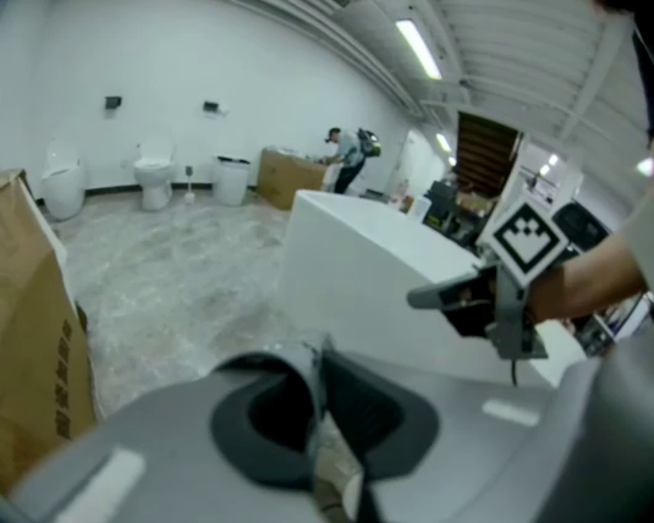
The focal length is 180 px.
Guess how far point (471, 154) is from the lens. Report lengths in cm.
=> 335.4 cm
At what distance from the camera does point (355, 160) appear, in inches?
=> 98.8 in
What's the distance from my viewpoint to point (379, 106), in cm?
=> 313.9 cm
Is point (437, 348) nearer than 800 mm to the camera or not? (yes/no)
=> yes
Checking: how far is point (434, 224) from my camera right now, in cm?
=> 313.3 cm
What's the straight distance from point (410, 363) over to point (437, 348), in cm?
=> 9.6 cm
